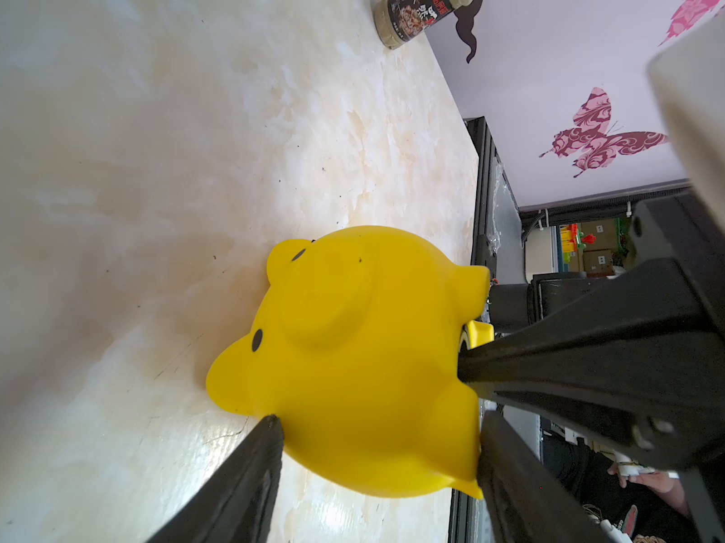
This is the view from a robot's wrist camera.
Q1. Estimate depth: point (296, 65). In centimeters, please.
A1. It's about 18.1 cm away.

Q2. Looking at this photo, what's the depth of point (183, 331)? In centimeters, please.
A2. 12.8 cm.

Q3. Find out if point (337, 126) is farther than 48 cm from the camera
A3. no

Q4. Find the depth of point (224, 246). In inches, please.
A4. About 5.6 in.

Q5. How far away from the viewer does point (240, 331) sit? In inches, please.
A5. 5.8 in, roughly.

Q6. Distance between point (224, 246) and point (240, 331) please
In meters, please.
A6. Roughly 0.038 m.

